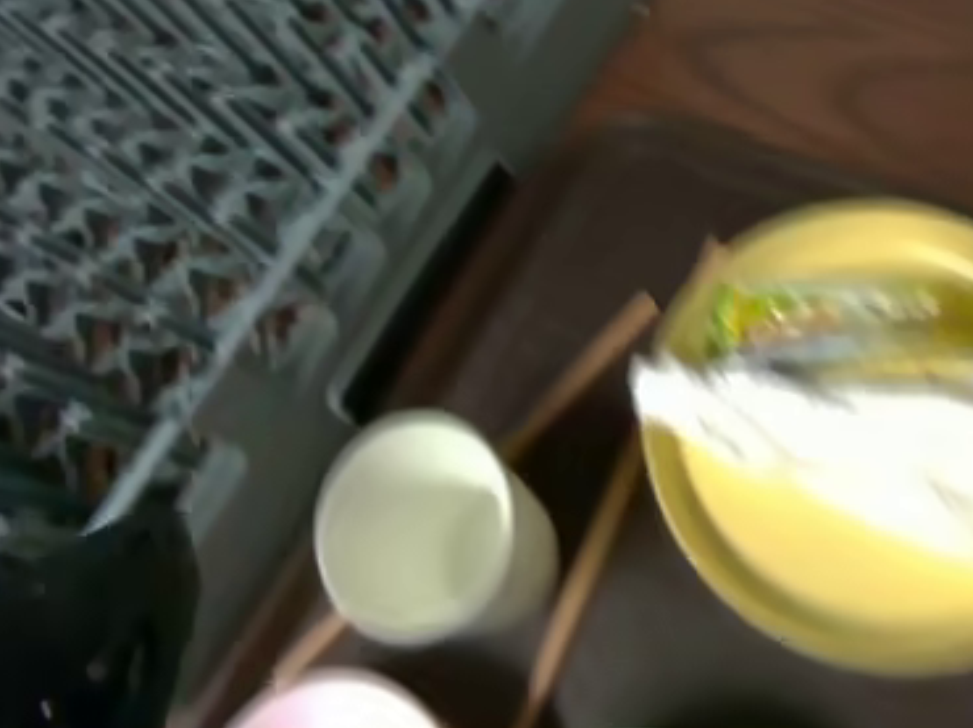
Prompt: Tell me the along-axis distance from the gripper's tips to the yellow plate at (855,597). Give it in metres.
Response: Around 0.173 metres forward.

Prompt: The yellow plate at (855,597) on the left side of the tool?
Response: No.

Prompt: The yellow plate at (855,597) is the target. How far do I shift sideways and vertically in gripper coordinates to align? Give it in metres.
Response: It's 0.095 metres right and 0.178 metres down in the gripper's frame.

